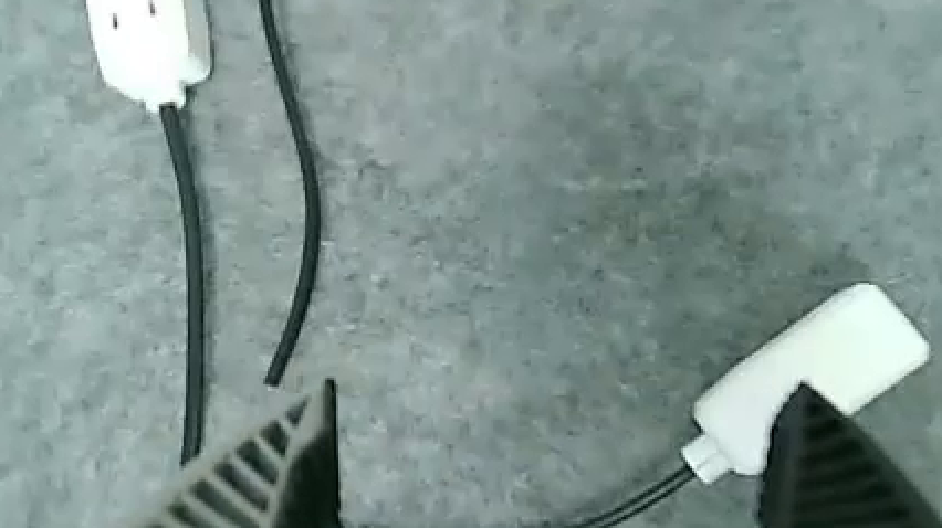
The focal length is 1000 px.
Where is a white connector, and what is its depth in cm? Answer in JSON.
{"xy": [854, 345], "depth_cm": 20.5}
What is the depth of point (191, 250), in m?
0.246
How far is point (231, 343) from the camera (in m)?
0.250
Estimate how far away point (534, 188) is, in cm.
23.7
